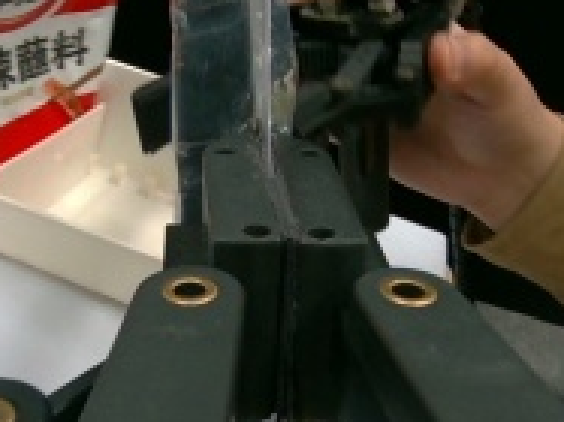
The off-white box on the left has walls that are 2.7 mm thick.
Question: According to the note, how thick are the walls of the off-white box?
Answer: 2.7 mm thick

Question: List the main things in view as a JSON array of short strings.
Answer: ["dark gripper", "clear plastic-like strip", "red and white packet", "off-white box", "hand", "dark mechanical device"]

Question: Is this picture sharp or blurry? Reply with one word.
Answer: Blurry

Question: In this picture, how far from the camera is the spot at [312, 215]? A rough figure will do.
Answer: Roughly 9 cm from the viewpoint.

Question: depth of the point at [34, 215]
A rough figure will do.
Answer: Roughly 36 cm.

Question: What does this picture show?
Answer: A dark gripper with its jaws closed points towards a pale box and a red and white packet, while a hand on the right holds a dark mechanical device.

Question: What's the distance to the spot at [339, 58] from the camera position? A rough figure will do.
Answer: Roughly 28 cm.

